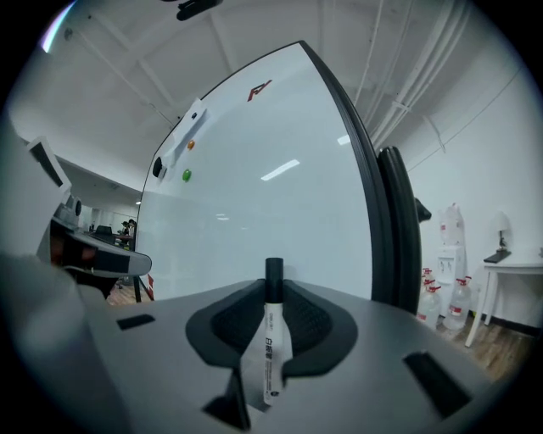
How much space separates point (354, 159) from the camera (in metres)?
0.112

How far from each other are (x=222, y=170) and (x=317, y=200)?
6.69 inches

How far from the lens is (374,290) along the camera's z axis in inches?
3.29

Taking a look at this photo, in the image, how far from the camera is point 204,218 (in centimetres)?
20.7

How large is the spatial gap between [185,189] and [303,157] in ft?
0.927

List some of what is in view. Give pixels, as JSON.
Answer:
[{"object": "whiteboard marker", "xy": [270, 347]}]

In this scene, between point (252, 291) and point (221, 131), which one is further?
point (221, 131)

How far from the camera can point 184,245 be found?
231mm

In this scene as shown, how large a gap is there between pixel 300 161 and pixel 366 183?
7.5 cm

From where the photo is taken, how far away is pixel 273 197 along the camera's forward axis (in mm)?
148

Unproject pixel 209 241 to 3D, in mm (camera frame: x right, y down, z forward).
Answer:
(-102, 39, 191)

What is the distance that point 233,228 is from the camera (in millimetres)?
170

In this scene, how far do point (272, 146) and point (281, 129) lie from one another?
0.101 feet

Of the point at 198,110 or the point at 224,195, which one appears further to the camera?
the point at 198,110

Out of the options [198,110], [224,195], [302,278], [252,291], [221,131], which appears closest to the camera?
[252,291]

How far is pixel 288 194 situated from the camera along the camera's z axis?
0.459ft

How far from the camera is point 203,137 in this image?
0.289m

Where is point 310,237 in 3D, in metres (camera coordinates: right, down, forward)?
(0.035, 0.020, 0.120)
